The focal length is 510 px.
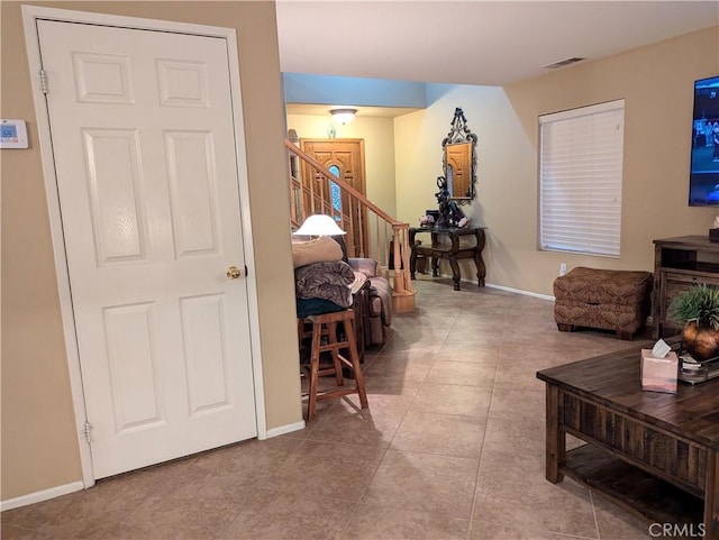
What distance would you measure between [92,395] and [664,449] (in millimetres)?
2242

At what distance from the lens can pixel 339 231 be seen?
4.18 m

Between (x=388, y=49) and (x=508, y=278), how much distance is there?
3.13 meters

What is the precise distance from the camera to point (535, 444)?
8.13 ft

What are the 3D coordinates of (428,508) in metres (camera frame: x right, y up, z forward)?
(0.27, -0.94, 2.02)

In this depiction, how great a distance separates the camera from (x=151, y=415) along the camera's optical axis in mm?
2359

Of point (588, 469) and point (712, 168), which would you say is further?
point (712, 168)

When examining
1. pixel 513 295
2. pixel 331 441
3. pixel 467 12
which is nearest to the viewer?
pixel 331 441

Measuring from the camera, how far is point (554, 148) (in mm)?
5277

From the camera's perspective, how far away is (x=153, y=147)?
222 centimetres

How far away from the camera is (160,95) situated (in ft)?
7.25

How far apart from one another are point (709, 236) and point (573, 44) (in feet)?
5.87

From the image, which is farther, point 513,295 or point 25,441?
point 513,295

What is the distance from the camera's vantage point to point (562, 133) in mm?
5156

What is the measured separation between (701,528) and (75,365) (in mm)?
2457

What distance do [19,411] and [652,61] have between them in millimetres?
4896

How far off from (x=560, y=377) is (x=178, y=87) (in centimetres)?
203

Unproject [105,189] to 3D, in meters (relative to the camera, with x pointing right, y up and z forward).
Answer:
(-1.08, 0.34, 2.16)

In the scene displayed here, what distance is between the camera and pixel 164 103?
7.29 feet

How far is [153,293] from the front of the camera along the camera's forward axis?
7.54 feet

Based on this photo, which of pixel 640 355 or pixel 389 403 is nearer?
pixel 640 355

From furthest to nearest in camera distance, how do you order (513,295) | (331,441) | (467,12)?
1. (513,295)
2. (467,12)
3. (331,441)

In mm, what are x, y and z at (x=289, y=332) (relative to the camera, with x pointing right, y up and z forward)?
(-364, -326, 2639)
